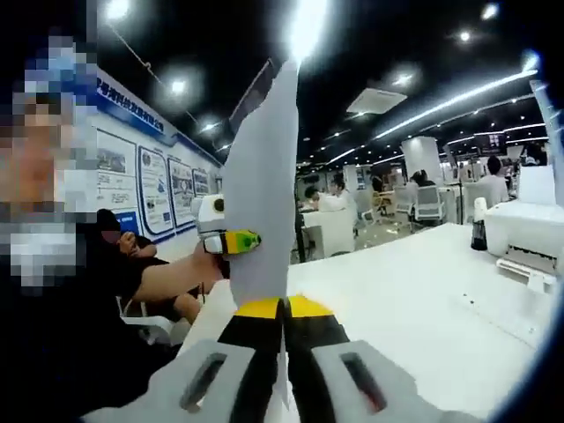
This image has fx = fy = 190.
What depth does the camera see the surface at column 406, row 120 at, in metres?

The surface at column 406, row 120 sits about 3.38 meters away.

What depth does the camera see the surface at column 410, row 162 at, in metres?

The surface at column 410, row 162 sits about 4.47 meters away.

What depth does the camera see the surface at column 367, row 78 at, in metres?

The surface at column 367, row 78 sits about 2.13 meters away.

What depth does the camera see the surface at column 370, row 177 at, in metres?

The surface at column 370, row 177 sits about 4.90 meters away.

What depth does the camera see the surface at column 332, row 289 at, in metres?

The surface at column 332, row 289 sits about 0.45 meters away.

